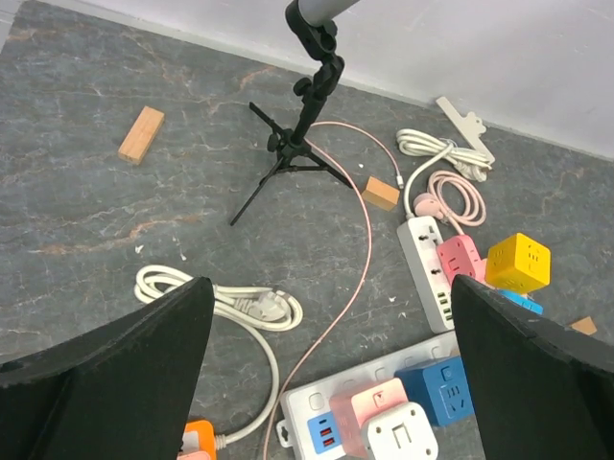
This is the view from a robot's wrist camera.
> What margin of depth does pixel (12, 187) have over pixel (204, 429) (centimeters)?
5.9
> How far away does pixel (491, 319) sit from the point where this was shot (centimeters)?
10.6
> From this vantage point, how far off is pixel (262, 279) (centimeters)?
50.0
> How far into the scene is pixel (90, 394), counting from the camera (centimeters)?
7.6
> Estimate depth: pixel (235, 329). Measure in centimeters.
46.8
> How much distance separates the camera from pixel (277, 305) (centimeters)?
45.5
> If you stretched a string from pixel (262, 279) straight to pixel (204, 429), how long would it be (centimeters)?
17.2
